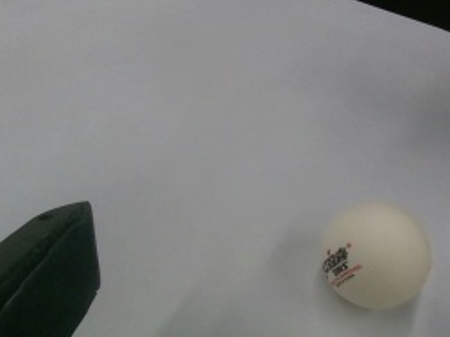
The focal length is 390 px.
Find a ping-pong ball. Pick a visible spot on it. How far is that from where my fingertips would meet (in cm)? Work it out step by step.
Where the fingertips would meet: pixel (271, 217), depth ~ 11.4 cm
Ping-pong ball: pixel (377, 250), depth ~ 13.3 cm
Forward = object depth - fingertip depth = 13.3 - 11.4 = 1.9 cm
Right of the fingertips ~ 3.8 cm
Down from the fingertips ~ 1.2 cm
Total distance = sqrt(forward**2 + right**2 + down**2) = sqrt(1.9**2 + 3.8**2 + 1.2**2) = 4.4 cm
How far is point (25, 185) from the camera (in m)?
0.175
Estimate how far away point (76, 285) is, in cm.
7.9
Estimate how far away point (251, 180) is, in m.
0.200
